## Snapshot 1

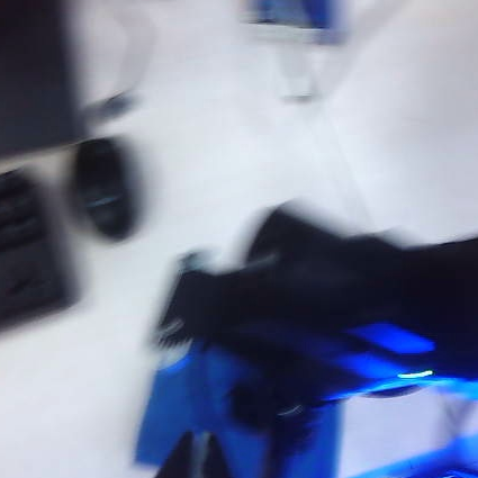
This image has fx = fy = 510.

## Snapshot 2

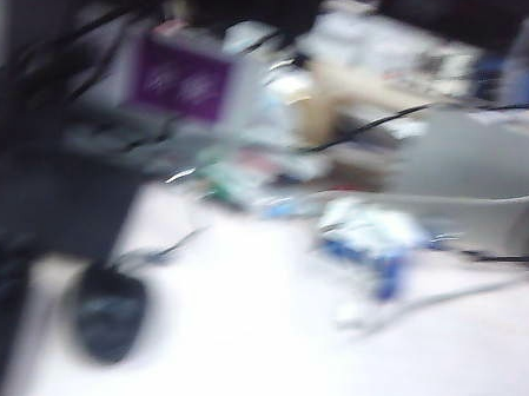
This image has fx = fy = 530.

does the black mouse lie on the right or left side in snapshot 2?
left
